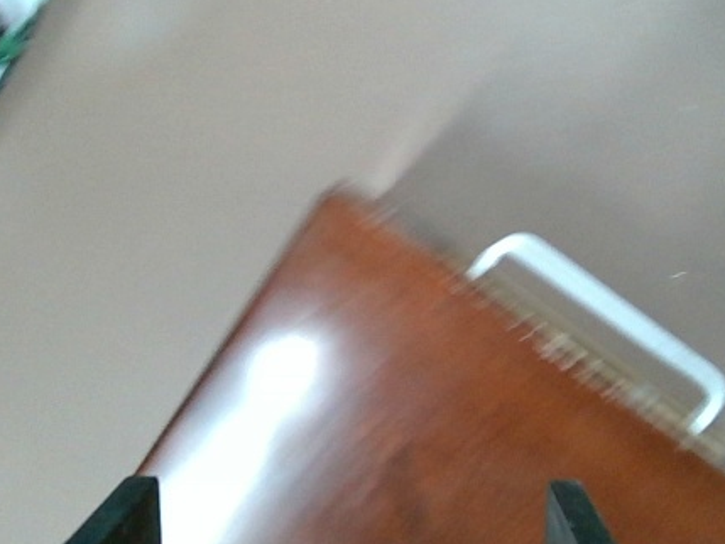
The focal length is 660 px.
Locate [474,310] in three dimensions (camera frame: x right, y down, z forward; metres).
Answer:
(0.058, 0.020, 0.340)

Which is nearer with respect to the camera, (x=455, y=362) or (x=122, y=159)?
(x=455, y=362)

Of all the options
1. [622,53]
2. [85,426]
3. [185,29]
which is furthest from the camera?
[85,426]

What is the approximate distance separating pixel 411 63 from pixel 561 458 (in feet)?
1.140

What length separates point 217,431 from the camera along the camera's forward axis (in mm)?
372

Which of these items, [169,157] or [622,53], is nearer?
[622,53]

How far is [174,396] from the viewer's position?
0.608m

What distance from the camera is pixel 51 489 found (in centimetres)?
63.8

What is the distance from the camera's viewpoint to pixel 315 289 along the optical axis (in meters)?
0.354

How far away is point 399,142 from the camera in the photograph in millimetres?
553

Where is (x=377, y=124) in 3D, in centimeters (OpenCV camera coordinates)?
(1.3, -12.5, 55.4)

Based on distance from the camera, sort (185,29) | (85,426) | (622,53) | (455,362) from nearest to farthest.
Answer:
(455,362)
(622,53)
(185,29)
(85,426)

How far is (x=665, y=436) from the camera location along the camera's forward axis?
12.96 inches

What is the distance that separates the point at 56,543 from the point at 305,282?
46.7cm

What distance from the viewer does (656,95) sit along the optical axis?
51.4 centimetres

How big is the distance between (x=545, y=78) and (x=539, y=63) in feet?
0.043

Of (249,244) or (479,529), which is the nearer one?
(479,529)

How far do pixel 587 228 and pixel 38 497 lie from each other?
56.8 centimetres

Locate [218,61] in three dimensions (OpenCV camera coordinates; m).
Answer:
(-0.124, -0.183, 0.573)

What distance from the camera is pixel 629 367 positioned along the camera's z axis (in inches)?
21.06

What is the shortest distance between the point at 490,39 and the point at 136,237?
13.99 inches

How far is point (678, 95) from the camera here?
511 mm

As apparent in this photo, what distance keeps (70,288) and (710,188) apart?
566 millimetres
